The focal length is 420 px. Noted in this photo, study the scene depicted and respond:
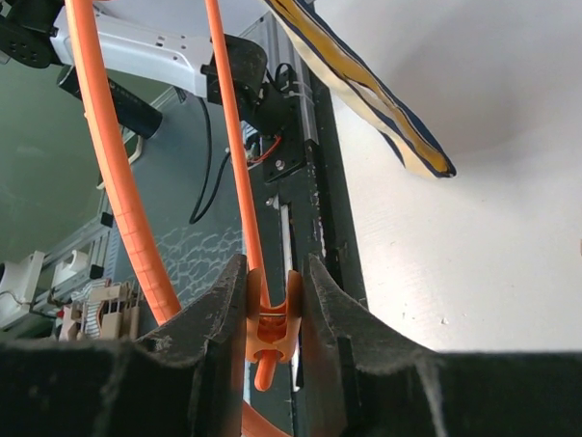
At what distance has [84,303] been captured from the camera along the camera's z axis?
66.6 centimetres

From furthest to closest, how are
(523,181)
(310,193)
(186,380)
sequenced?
(310,193)
(523,181)
(186,380)

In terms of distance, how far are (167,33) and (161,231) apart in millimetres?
337

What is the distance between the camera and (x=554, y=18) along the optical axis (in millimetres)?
414

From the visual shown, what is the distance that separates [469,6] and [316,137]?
9.51 inches

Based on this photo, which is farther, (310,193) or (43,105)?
(43,105)

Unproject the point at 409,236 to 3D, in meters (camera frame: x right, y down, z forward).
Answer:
(0.119, 0.018, 0.421)

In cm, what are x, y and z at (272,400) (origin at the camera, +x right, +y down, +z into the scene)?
(-2.0, 19.3, 44.1)

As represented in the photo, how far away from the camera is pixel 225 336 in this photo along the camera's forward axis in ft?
0.265

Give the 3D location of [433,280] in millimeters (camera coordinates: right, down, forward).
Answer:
(132, 57, 388)

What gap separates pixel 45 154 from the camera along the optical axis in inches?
68.12

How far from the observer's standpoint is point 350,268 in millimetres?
456

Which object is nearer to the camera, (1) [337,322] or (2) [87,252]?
(1) [337,322]

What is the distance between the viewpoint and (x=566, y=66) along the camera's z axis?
0.388m

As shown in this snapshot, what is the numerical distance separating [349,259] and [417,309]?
0.101 meters

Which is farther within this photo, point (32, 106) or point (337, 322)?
point (32, 106)

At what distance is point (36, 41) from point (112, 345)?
0.586 m

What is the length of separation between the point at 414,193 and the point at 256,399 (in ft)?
0.922

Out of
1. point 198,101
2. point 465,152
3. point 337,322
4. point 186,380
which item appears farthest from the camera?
point 198,101

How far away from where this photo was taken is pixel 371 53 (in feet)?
1.859

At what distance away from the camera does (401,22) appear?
1.817ft

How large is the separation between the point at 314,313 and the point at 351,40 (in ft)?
1.942

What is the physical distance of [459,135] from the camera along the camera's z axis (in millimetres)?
431
